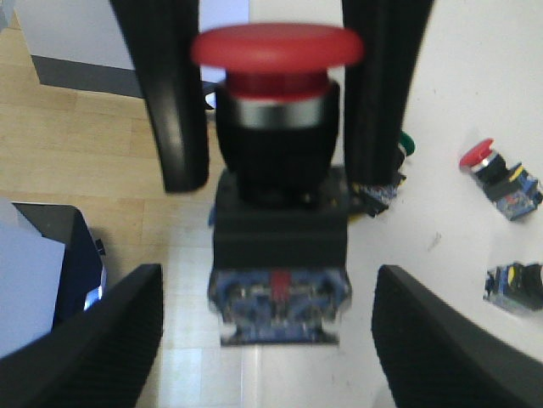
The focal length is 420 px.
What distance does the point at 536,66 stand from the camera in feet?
1.551

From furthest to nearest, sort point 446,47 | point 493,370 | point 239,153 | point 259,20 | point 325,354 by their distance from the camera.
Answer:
point 446,47, point 259,20, point 325,354, point 239,153, point 493,370

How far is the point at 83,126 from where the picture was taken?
1097 mm

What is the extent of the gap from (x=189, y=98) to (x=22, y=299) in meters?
0.674

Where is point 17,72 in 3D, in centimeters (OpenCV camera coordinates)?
(-65.7, -31.7, 110.1)

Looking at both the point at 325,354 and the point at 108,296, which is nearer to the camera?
the point at 108,296

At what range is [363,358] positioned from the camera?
0.339 meters

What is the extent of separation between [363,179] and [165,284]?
100.2cm

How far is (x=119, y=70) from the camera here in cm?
104.8

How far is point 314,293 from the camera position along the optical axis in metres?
0.104

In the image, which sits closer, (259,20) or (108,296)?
(108,296)

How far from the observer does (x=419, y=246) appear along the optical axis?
0.385 m

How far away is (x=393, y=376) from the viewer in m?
0.104

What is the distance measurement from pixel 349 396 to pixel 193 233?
2.655ft

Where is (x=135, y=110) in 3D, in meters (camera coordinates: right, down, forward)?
(-0.365, -0.229, 1.147)

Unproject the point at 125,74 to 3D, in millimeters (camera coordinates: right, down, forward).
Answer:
(-362, -301, 1058)

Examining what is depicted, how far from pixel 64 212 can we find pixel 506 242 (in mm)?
768

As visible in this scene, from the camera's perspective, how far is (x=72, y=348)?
0.237 ft

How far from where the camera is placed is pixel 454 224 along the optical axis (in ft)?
1.319

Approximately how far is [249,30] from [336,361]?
0.305 m

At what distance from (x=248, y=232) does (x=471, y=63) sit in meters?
0.439

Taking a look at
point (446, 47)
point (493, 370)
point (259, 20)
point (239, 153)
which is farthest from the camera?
point (446, 47)
